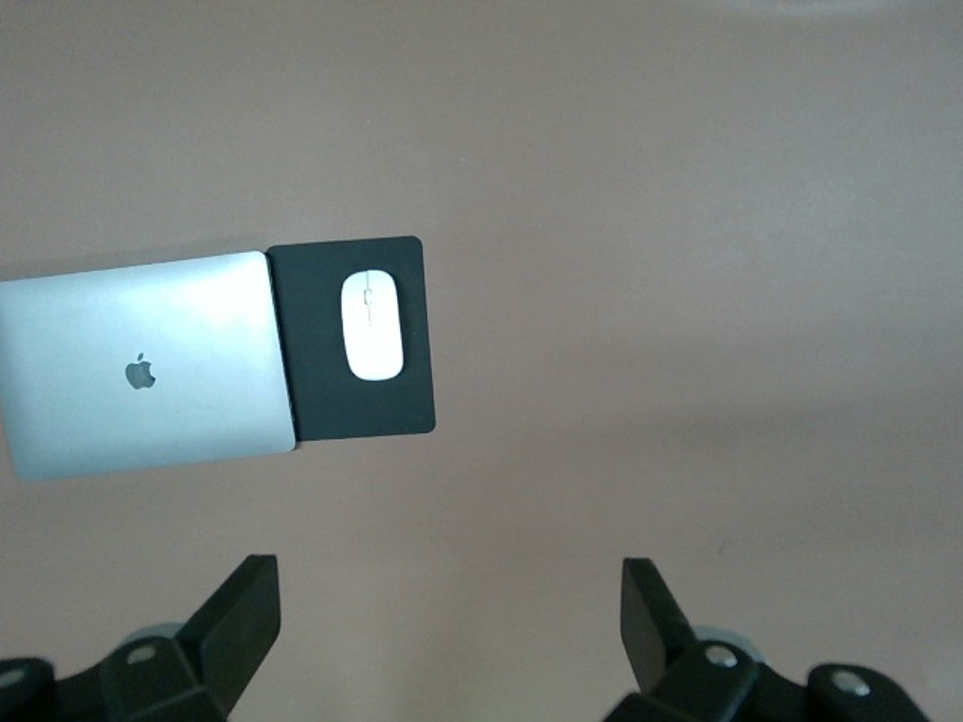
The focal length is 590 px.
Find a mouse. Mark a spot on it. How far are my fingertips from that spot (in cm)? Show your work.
Where the fingertips would meet: at (449, 587), depth ≈ 16.4 cm
Mouse: at (369, 292), depth ≈ 60.2 cm
Ahead = object depth - fingertip depth = 60.2 - 16.4 = 43.8 cm
Right of the fingertips ≈ -11.0 cm
Down from the fingertips ≈ -14.0 cm
Straight-line distance = √(ahead² + right² + down²) = √(43.8² + (-11.0)² + (-14.0)²) = 47.3 cm
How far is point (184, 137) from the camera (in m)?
0.588
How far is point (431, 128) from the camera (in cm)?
59.1
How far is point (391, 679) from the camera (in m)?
0.665
